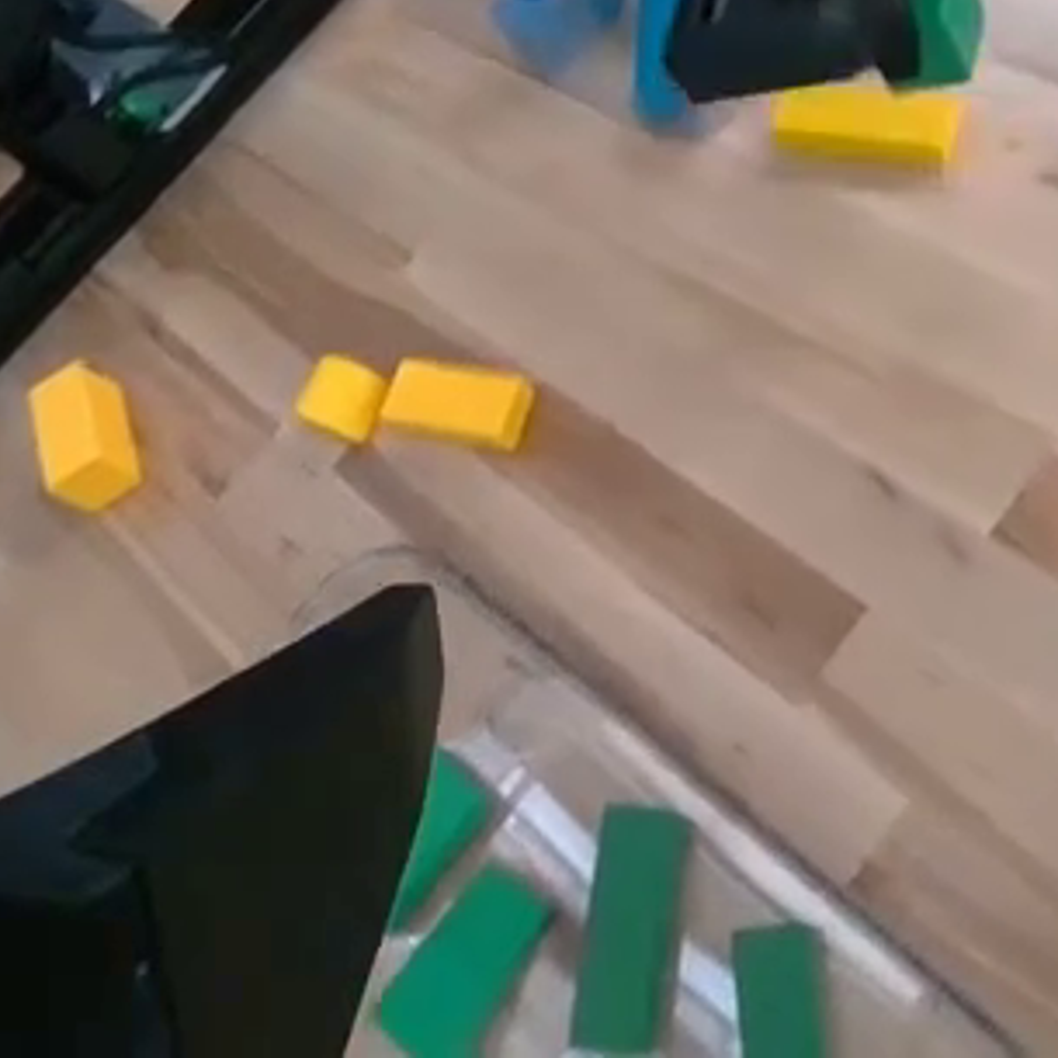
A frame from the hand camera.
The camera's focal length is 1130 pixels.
<question>Where is the green block at pixel (626,983) relative to the small yellow block at pixel (78,400) in the image, left or right?
A) left
B) right</question>
<answer>B</answer>
<question>The small yellow block at pixel (78,400) doesn't move. Which direction in the frame, up or down, does the green block at pixel (626,983) have to travel to reach it?
A) down
B) up</question>
<answer>B</answer>
<question>camera-relative depth of the green block at pixel (626,983) versus the small yellow block at pixel (78,400): closer or farther?
A) closer
B) farther</question>
<answer>A</answer>
